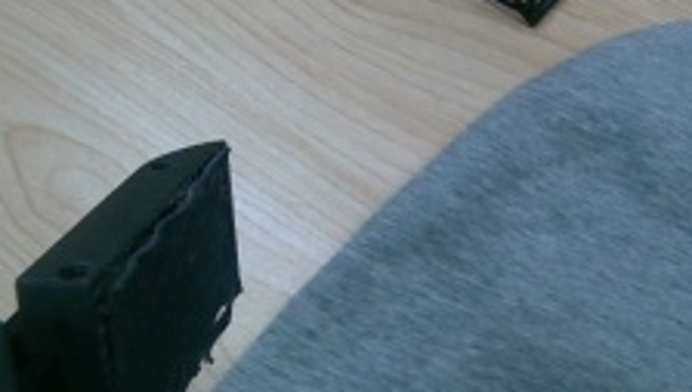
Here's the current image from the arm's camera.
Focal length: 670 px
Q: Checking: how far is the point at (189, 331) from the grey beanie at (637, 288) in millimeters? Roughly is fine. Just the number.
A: 111
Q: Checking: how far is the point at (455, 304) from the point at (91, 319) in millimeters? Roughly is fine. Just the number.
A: 103
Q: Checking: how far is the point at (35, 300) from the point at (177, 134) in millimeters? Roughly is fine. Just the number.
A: 125
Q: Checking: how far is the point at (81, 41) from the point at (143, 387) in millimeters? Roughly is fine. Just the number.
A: 158
